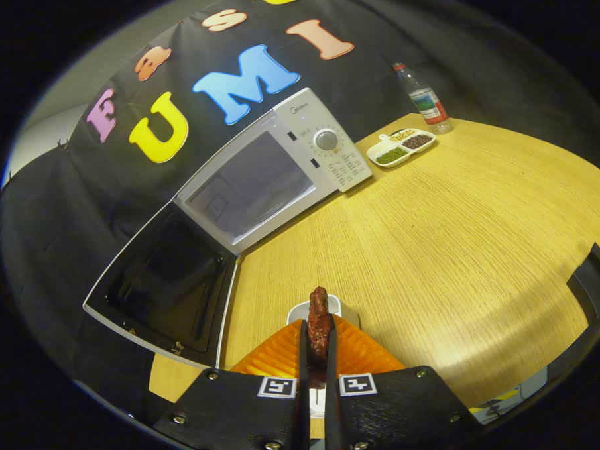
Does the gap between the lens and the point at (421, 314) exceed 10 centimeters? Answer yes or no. Yes
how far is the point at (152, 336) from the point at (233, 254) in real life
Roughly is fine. Around 32 centimeters
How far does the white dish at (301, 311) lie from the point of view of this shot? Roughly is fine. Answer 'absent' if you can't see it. Around 21 centimeters
